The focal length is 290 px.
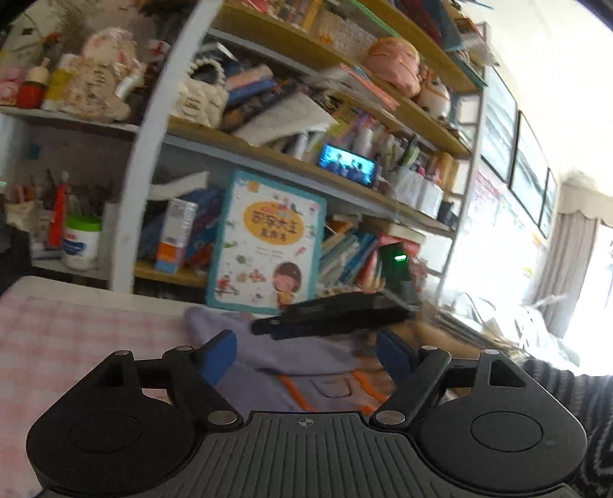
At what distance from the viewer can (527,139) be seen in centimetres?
160.0

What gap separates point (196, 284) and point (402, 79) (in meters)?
0.689

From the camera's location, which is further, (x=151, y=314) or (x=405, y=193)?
(x=405, y=193)

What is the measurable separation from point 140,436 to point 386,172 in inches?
30.30

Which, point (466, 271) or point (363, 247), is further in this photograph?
point (466, 271)

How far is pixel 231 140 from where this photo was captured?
1.621 ft

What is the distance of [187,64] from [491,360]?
573mm

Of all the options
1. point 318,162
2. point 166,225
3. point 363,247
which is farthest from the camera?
point 363,247

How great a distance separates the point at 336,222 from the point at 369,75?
0.414m

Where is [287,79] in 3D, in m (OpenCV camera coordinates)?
(-0.048, -0.433, 0.570)

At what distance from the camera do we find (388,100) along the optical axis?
0.603m

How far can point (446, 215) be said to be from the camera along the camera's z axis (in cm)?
83.6

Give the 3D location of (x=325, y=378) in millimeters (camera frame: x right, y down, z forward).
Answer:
(27, 165, 391)

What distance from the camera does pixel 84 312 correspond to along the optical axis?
33.5 cm

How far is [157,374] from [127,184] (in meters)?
0.457

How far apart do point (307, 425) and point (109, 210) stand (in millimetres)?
582

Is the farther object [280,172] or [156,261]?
[280,172]

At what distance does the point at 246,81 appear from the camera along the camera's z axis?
1.667ft

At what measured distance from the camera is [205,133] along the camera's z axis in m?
0.471

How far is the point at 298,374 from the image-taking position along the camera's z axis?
1.255ft

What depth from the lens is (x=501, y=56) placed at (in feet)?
3.847

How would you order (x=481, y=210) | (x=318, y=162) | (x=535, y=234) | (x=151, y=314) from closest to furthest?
(x=151, y=314) → (x=318, y=162) → (x=481, y=210) → (x=535, y=234)

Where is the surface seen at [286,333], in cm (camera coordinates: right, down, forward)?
(-2.1, 7.0, 28.2)
